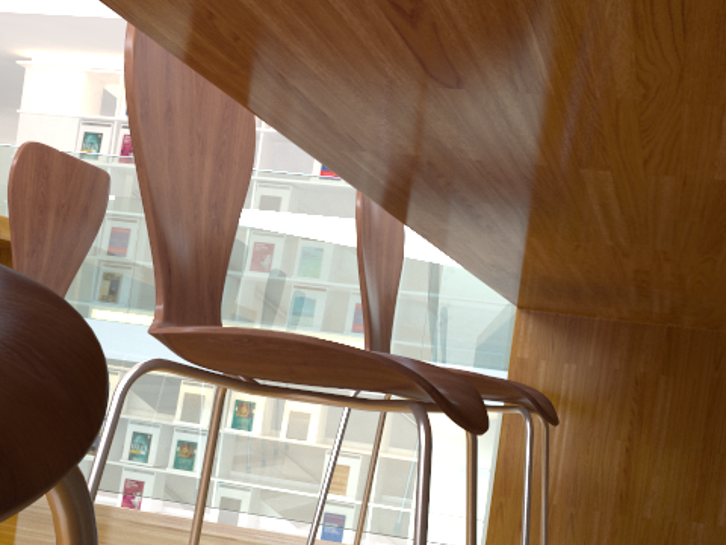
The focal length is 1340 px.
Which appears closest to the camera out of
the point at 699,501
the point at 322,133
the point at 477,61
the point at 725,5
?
the point at 725,5

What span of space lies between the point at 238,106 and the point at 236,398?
4.95ft

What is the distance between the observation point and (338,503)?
9.62 feet

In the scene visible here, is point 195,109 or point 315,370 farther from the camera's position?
point 195,109

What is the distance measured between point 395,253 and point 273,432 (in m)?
0.67

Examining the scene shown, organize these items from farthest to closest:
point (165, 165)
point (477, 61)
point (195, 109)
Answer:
point (195, 109) → point (165, 165) → point (477, 61)

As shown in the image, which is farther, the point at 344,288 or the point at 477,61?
the point at 344,288

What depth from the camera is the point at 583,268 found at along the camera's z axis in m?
1.86

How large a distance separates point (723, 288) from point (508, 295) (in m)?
0.69

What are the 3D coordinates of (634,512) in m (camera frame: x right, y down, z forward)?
(0.55, 0.49, 2.77)

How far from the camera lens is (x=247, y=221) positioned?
119 inches

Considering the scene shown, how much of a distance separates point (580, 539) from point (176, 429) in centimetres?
91

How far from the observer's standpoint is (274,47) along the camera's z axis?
788mm

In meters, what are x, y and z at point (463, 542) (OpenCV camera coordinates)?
(0.22, 0.58, 2.89)

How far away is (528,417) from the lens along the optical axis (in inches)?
83.8

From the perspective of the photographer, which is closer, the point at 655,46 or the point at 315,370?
the point at 655,46

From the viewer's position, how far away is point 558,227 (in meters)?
1.45

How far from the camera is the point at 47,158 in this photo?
7.43ft

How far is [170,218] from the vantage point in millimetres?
1329

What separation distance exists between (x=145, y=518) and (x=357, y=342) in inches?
23.8

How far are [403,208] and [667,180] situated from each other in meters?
0.41

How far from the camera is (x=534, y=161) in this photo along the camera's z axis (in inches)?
41.9

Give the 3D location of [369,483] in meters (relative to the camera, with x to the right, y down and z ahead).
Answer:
(0.01, 0.39, 2.49)
